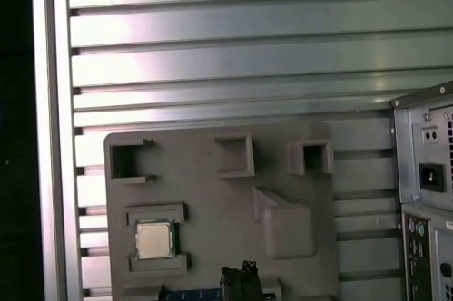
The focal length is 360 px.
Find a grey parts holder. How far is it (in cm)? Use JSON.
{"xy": [226, 203], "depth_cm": 34.7}
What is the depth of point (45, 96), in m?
0.35
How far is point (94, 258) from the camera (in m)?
0.35
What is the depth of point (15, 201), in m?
1.19
